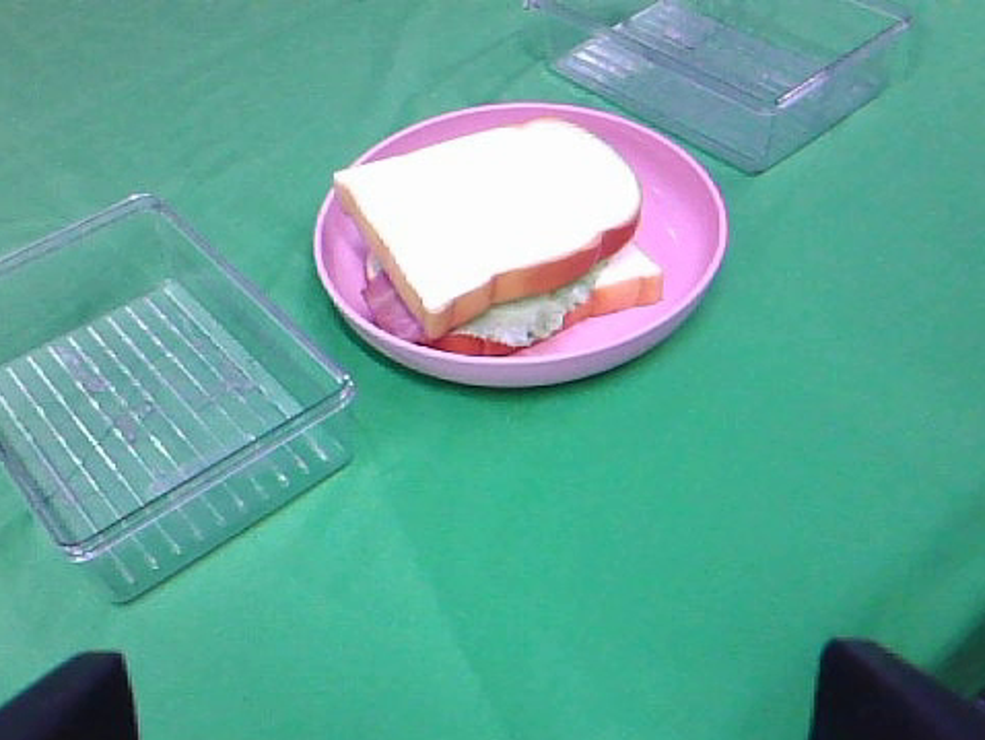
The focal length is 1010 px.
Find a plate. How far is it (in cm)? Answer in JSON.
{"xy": [683, 225], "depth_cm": 53.9}
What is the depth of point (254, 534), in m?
0.442
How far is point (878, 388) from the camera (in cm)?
47.6
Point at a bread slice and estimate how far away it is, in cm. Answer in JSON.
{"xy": [477, 221], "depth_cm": 48.7}
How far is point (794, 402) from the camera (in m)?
0.472
